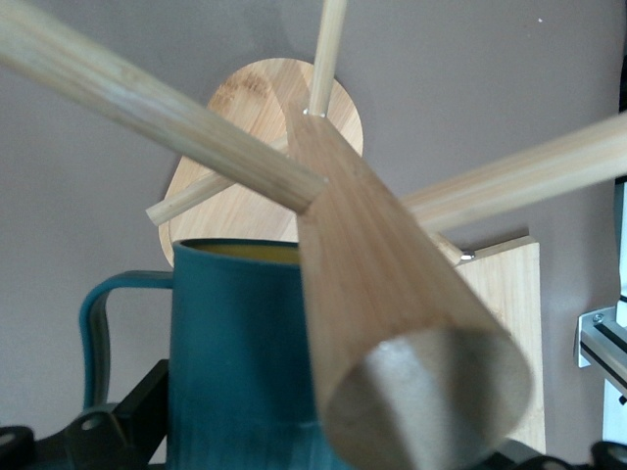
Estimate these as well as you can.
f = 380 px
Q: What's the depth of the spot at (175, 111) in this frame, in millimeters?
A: 66 millimeters.
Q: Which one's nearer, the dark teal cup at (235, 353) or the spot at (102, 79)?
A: The spot at (102, 79).
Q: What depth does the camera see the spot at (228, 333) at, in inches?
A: 3.8 inches.
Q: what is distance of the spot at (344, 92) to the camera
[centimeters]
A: 28.8 centimeters.
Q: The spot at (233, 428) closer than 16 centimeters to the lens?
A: Yes.
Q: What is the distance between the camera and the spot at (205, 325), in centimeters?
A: 9.9 centimeters.
